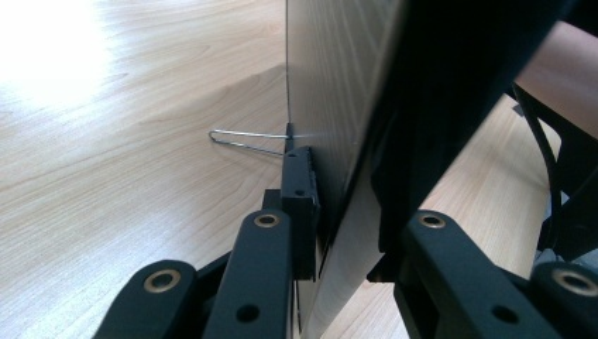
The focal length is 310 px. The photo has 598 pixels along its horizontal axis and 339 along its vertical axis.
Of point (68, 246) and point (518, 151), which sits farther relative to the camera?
point (518, 151)

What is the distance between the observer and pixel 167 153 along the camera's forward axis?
0.827 ft

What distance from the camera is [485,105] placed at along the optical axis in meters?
0.041

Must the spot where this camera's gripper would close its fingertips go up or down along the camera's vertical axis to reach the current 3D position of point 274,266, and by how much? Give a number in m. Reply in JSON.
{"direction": "down", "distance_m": 0.017}

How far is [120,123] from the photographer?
0.254 meters

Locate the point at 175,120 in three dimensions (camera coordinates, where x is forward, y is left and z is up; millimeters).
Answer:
(273, 110, 44)

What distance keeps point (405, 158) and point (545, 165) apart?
51.4 centimetres

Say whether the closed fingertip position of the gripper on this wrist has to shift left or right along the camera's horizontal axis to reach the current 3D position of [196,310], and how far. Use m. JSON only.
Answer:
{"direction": "left", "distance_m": 0.031}

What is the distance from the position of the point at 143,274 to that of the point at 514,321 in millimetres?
68

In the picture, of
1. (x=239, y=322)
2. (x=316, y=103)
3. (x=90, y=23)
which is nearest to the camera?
(x=239, y=322)

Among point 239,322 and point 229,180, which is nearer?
point 239,322

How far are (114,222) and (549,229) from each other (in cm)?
49.2

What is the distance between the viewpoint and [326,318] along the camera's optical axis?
11.5 centimetres

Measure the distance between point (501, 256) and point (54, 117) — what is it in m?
0.424

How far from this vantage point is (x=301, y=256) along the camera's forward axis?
85mm

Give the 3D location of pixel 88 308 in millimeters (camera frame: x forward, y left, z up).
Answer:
(178, 124, -82)

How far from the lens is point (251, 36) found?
381 mm

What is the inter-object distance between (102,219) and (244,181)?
10.6 cm

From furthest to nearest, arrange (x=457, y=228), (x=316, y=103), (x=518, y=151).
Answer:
(x=518, y=151) > (x=316, y=103) > (x=457, y=228)

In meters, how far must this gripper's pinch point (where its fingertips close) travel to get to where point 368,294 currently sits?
0.167

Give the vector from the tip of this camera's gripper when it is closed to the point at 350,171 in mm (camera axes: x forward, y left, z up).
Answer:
(-52, 0, 2)

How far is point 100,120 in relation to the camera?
0.816 feet

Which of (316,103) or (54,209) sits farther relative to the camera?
(54,209)

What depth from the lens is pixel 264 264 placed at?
0.061 metres

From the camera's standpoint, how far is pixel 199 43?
1.123 ft

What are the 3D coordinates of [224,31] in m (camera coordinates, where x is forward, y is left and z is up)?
(0.368, 0.090, 0.166)
